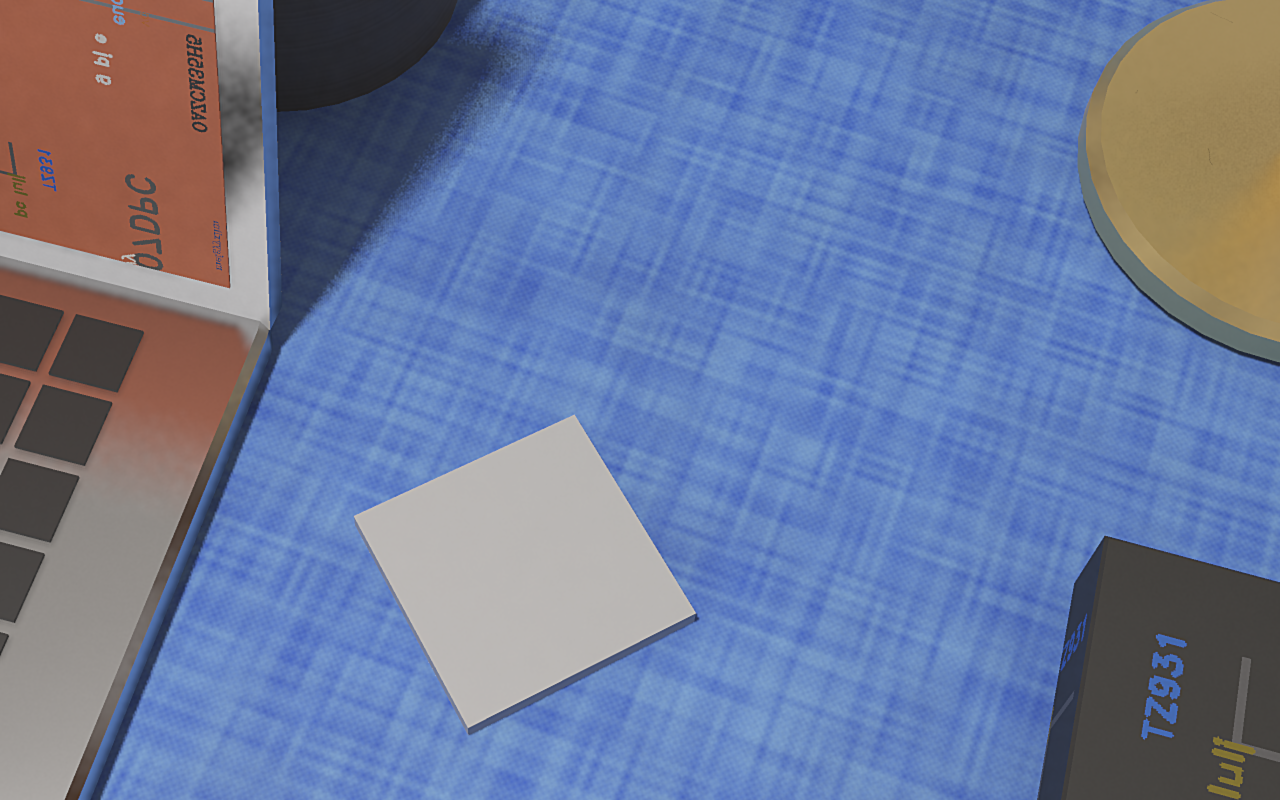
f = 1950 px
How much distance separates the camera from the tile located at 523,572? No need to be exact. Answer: 42 cm.
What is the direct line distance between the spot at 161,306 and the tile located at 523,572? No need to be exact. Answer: 10 cm.
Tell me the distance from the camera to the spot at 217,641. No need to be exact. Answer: 42 cm.
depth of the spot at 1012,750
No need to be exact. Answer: 42 cm.
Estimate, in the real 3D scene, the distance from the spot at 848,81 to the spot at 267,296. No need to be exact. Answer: 16 cm.
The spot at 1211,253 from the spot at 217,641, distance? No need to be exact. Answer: 25 cm.
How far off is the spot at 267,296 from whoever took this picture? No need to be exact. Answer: 44 cm.
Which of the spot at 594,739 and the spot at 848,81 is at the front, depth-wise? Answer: The spot at 594,739.
